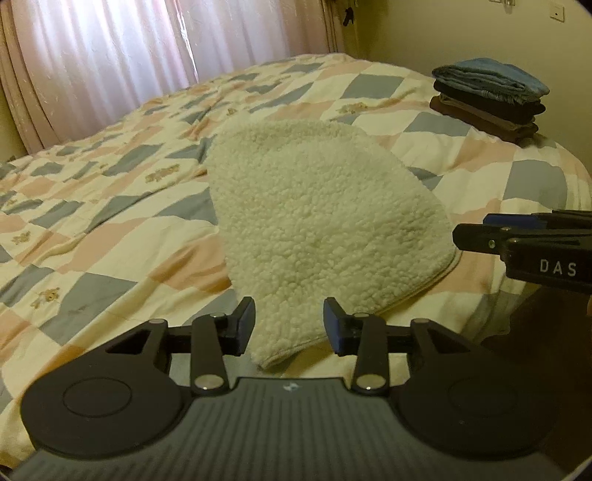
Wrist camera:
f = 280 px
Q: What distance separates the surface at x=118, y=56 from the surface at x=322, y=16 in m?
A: ~1.50 metres
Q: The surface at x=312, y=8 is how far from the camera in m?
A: ~1.56 metres
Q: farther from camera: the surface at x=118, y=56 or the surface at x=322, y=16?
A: the surface at x=322, y=16
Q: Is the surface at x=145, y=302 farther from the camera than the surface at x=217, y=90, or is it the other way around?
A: the surface at x=217, y=90
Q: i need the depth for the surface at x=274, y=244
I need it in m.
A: ~0.24 metres
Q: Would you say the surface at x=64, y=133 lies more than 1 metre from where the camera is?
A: yes
